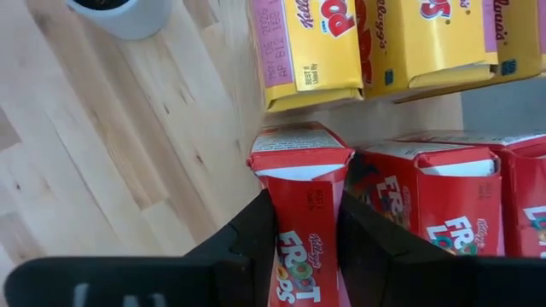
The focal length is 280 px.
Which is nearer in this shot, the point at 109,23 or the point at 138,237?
the point at 109,23

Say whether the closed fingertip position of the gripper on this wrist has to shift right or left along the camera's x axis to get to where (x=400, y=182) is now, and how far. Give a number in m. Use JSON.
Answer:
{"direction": "right", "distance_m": 0.049}

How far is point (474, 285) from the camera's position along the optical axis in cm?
4.0

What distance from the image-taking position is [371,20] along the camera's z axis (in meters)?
0.134

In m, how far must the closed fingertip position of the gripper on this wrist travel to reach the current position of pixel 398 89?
0.065

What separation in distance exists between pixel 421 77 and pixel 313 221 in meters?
0.074

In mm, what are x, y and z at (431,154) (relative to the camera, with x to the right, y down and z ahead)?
(67, 0, 117)

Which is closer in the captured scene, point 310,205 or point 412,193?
point 310,205

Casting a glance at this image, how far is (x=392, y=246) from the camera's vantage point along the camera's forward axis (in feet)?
0.209

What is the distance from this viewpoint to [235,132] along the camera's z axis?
0.368m

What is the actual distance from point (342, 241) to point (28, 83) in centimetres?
43.6

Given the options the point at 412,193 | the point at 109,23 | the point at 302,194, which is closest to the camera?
the point at 302,194

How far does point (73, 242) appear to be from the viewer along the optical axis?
364 millimetres

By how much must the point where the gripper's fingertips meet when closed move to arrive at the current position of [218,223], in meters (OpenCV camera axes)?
(-0.087, 0.075, 0.268)

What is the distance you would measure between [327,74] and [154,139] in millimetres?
313

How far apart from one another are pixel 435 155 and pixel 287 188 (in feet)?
0.230

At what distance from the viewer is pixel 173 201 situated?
37.1cm

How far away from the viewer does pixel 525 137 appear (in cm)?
12.3

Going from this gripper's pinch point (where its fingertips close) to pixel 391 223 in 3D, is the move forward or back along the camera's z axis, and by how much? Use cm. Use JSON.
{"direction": "back", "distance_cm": 3.3}

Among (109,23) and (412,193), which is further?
(109,23)

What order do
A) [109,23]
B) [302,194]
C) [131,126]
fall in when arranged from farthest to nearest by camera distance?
[131,126], [109,23], [302,194]

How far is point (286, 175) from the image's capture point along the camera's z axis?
0.299 ft

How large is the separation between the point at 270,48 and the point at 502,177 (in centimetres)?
11.6

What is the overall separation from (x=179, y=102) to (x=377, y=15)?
290 millimetres

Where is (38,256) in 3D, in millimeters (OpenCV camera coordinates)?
(-313, 135, 361)

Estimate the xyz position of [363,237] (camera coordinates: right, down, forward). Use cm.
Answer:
(2.4, 2.3, 7.5)

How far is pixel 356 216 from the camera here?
8.2 centimetres
